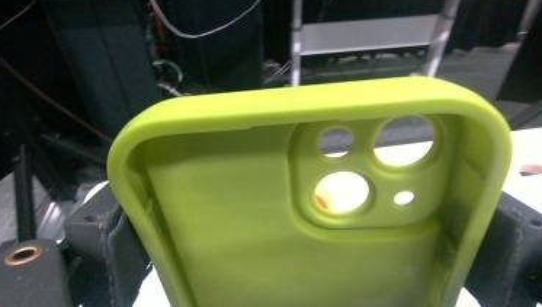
Operator: Does the camera see point (246,0) at a greater distance than the lime-green phone case at (305,221)?
Robot: Yes
